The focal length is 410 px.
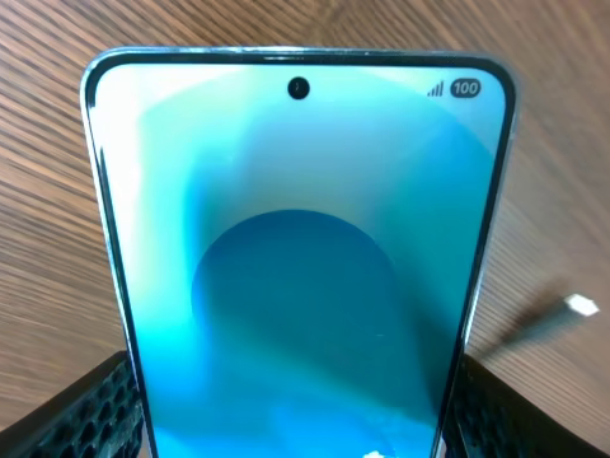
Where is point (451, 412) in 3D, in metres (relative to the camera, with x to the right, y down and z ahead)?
(0.032, 0.040, 0.090)

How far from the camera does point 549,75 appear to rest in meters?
0.13

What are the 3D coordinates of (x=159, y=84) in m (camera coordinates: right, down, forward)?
(-0.023, -0.023, 0.066)

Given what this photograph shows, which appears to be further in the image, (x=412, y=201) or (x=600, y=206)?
(x=600, y=206)

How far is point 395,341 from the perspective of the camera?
0.08 m

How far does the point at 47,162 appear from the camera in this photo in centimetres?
10.1

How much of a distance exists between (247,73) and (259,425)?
0.07 meters

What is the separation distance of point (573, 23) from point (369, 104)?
3.97 inches

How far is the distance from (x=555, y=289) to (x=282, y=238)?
17.0 cm

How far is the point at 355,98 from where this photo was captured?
6.6cm

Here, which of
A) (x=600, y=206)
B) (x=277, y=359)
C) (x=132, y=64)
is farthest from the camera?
(x=600, y=206)

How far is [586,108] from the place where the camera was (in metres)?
0.14

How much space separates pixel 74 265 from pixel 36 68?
0.177 feet

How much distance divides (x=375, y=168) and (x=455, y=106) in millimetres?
16

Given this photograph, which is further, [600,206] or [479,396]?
[600,206]

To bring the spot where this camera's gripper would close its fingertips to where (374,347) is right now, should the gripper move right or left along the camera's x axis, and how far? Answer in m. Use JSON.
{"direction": "right", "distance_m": 0.017}

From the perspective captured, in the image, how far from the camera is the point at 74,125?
9.8cm

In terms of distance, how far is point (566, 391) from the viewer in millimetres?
250

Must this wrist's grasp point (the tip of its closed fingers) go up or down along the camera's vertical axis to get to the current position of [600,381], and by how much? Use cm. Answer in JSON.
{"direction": "down", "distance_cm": 6.0}

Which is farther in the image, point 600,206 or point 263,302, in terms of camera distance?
point 600,206

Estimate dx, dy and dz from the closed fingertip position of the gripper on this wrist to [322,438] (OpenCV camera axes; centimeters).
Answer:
(0.7, 1.4, 0.0)

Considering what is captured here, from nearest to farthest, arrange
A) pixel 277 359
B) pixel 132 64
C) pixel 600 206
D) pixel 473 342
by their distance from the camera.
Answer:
pixel 132 64, pixel 277 359, pixel 600 206, pixel 473 342

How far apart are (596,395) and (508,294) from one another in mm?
149

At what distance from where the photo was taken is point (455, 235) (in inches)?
2.93

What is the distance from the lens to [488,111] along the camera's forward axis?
0.218 feet

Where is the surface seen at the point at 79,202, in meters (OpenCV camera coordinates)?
(-0.060, -0.007, 0.108)

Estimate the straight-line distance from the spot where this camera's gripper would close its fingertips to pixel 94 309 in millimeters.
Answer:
70
